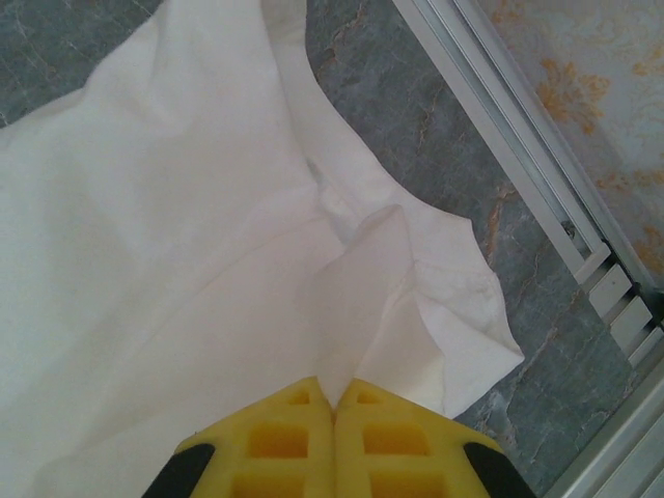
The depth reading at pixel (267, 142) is 17.2 centimetres.
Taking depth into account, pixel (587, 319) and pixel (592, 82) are 14.1 centimetres apart.
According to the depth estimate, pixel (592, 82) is 23.6 centimetres from the camera.
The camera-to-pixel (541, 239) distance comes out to 23.2 centimetres.
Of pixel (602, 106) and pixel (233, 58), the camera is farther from pixel (602, 106).
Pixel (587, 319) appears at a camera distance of 24.3 centimetres.
